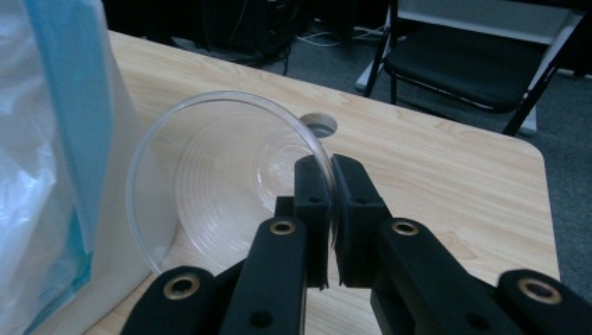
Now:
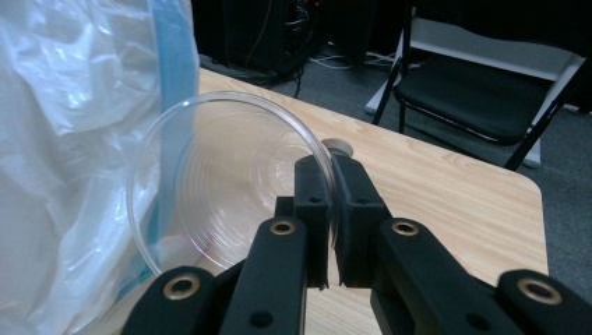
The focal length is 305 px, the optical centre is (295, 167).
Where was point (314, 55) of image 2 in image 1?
[301, 32]
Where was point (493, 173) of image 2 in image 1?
[490, 140]
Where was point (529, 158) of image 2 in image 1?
[525, 126]
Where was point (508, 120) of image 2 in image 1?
[504, 86]
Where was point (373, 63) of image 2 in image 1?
[361, 38]
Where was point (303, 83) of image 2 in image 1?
[291, 62]
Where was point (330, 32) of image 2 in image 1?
[315, 8]
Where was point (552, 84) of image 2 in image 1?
[547, 48]
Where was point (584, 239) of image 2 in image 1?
[582, 204]
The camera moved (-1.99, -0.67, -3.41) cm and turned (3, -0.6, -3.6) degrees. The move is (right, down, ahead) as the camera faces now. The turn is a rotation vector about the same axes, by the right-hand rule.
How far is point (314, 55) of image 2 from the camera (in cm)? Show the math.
In image 1: (301, 32)
Lens distortion: small
Corrected for the turn = (301, 32) rotated by (-3, 0.6, 3.6) degrees = (312, 51)
Shift in y = 51 − 55 = -4 px, too small to triangulate
Depth ≈ 206.4 cm
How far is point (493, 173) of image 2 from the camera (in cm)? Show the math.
In image 1: (490, 140)
Lens distortion: small
Corrected for the turn = (490, 140) rotated by (-3, 0.6, 3.6) degrees = (495, 168)
Shift in y = 168 − 173 = -5 px, too small to triangulate
Depth ≈ 39.0 cm
